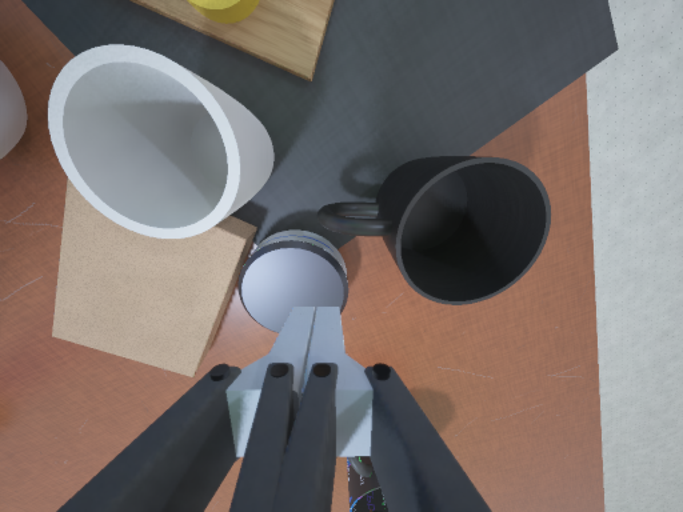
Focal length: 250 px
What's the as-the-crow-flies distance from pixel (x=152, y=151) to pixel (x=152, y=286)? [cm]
about 9.9 centimetres

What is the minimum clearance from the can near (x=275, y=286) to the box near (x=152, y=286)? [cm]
about 0.4 centimetres

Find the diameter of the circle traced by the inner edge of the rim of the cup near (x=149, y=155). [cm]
about 6.1 centimetres

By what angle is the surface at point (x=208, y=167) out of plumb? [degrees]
about 89°

